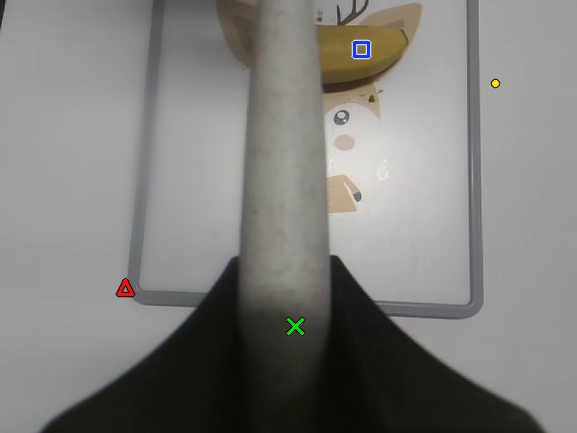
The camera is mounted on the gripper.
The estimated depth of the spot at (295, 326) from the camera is 0.081 meters.
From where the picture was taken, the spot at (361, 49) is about 0.274 meters away.
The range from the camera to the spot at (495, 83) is 0.298 meters.
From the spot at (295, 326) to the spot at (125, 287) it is 0.241 meters.
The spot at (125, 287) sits 0.293 meters from the camera.
